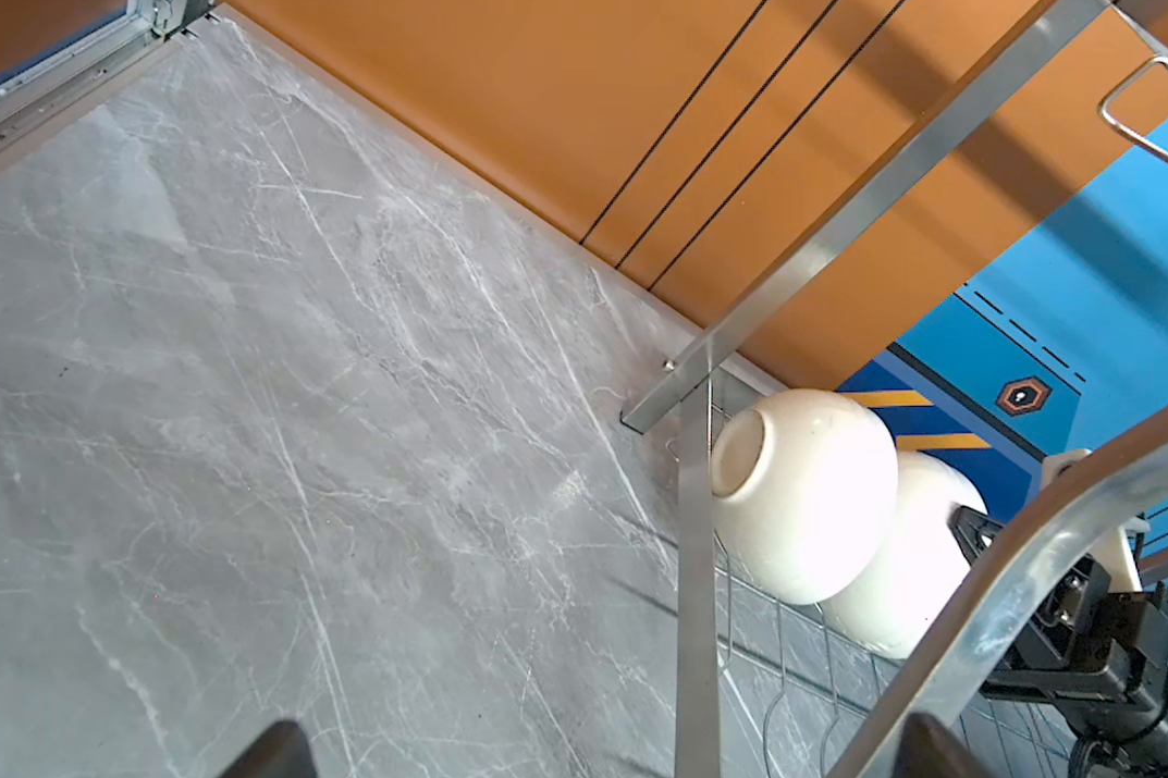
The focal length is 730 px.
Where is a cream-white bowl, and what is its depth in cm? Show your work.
Position in the image: (801, 459)
Edge pixels: (712, 496), (894, 496)
Size in pixels = 894 - 712 = 182 px
Physical size ≈ 9.2 cm
Depth = focal length * physical size / size in pixels = 730 * 9.2 / 182 = 36.9 cm
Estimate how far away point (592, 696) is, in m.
0.361
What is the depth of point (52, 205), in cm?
34.3
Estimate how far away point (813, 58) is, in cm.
51.5
